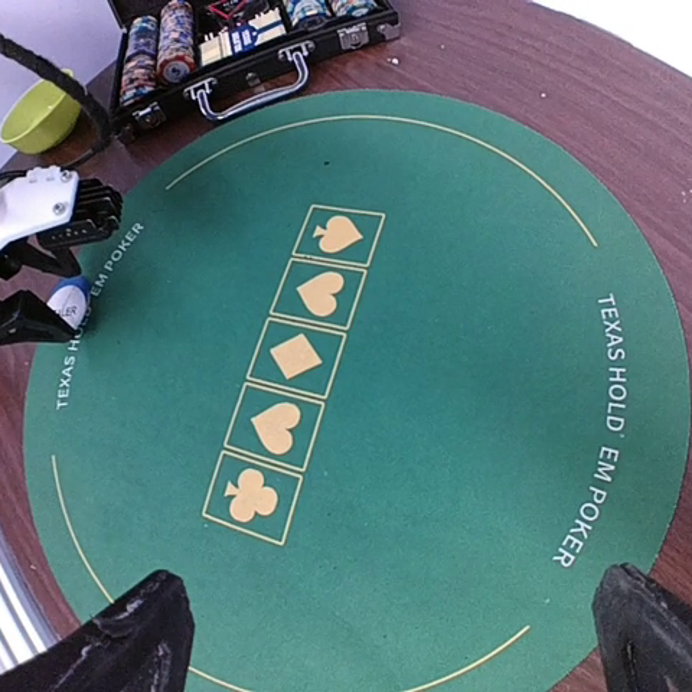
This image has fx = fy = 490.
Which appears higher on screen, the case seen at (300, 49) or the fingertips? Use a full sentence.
The case seen at (300, 49) is higher in the image.
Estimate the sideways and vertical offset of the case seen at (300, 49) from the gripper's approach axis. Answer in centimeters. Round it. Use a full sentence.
In the gripper's frame, pointing the fingers straight at the case seen at (300, 49) calls for a shift of 8 centimeters left and 18 centimeters up.
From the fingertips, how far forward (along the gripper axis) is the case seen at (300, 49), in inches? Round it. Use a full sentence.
The remaining forward travel before the fingers are even with the case seen at (300, 49) is 16 inches.
